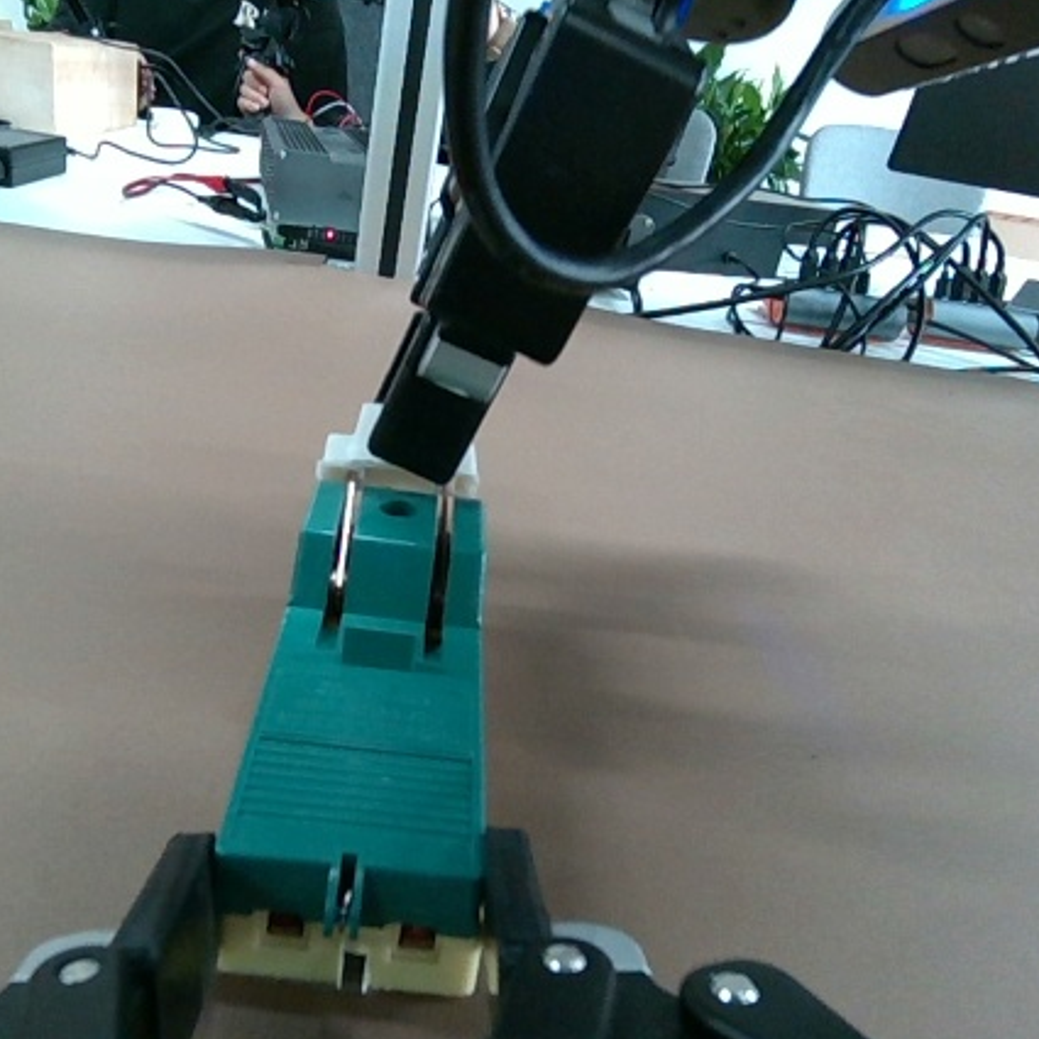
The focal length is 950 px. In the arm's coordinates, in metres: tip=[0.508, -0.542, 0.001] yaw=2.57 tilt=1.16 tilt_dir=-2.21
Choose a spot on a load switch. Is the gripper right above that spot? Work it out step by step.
Load switch: pixel (365, 712)
Going straight down, the gripper lands at: (349, 884)
Error right in the picture ≈ 0.000 m
Error up in the picture ≈ 0.021 m
Picture right, in the arm's axes = (cos(yaw), sin(yaw)) = (cos(2.57), sin(2.57)) = (-0.841, 0.541)
Picture up, in the arm's axes = (-sin(yaw), cos(yaw)) = (-0.541, -0.841)
Move = error right × picture right + error up × picture up = 0.000 × (-0.841, 0.541) + 0.021 × (-0.541, -0.841) = (-0.011, -0.018) m
Goal = tip + move = (0.508, -0.542) + (-0.011, -0.018) = (0.497, -0.560) m
Length of the move = √((-0.011)² + (-0.018)²) = 0.021 m
Lined up (within 0.02 m)? 0.021 ≥ 0.02, so no
